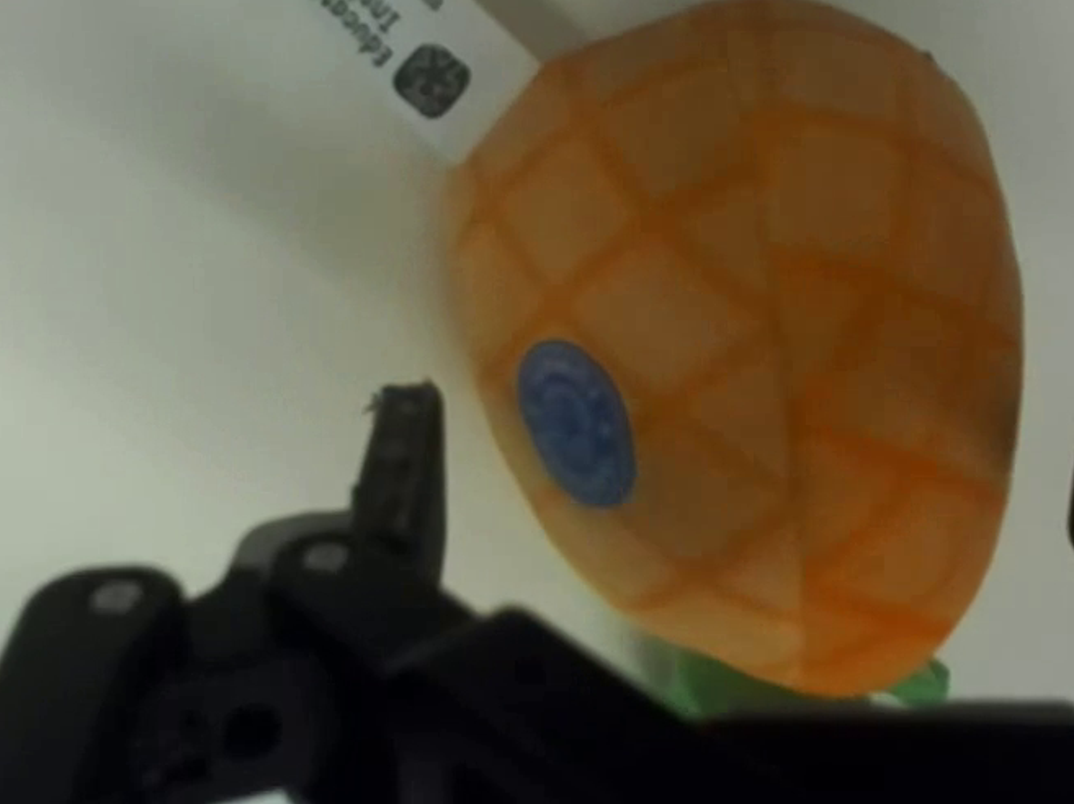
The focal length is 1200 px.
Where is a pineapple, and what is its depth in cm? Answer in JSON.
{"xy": [764, 299], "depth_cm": 13.8}
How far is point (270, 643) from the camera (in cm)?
11.2
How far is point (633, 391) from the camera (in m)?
0.146
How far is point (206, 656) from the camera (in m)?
0.110
